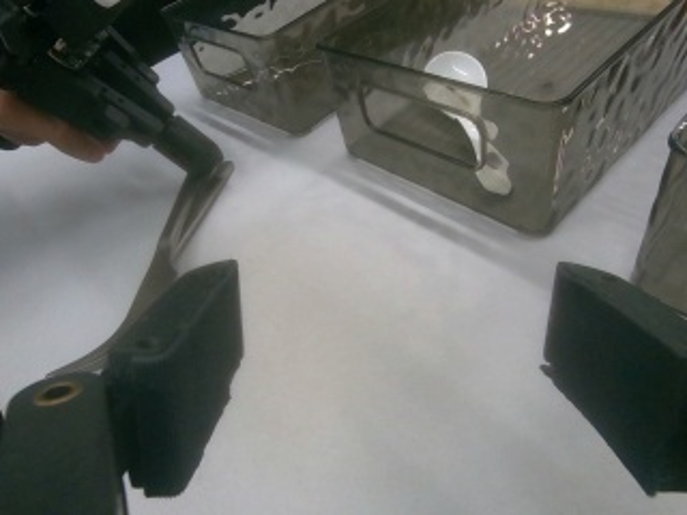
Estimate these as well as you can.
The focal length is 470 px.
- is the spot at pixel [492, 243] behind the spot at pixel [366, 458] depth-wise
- Yes.
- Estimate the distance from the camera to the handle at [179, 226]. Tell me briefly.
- Approximately 11.9 inches.
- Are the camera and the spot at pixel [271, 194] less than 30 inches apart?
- Yes.
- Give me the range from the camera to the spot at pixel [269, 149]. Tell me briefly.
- Approximately 13.7 inches.
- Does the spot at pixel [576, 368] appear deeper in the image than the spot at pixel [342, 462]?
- No.
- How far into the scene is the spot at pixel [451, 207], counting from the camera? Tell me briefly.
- Somewhere near 10.4 inches.
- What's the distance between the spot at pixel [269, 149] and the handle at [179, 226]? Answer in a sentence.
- The distance is about 3.6 inches.
